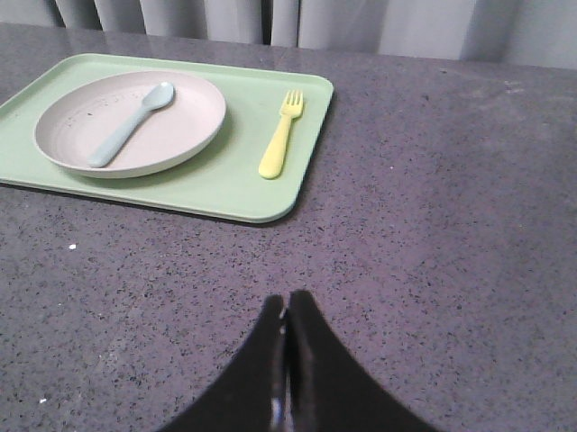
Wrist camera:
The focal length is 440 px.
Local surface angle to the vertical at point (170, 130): 87 degrees
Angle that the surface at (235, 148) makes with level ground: 0 degrees
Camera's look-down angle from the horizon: 44 degrees
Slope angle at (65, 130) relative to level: 29 degrees
